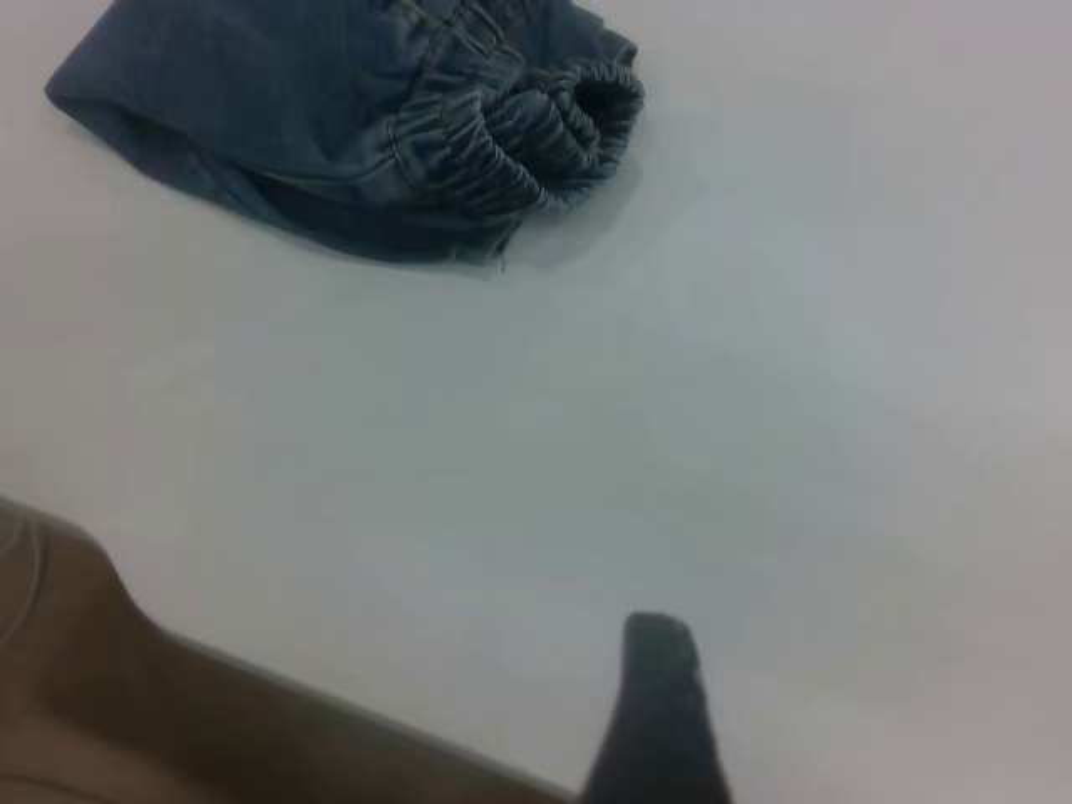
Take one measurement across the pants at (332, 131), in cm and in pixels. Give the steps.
Real span ≈ 27.9 cm
Edge pixels: (91, 131), (630, 131)
Span in pixels = 630 - 91 = 539 px
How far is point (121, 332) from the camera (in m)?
0.485
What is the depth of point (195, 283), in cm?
49.8
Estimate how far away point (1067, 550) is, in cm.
43.7
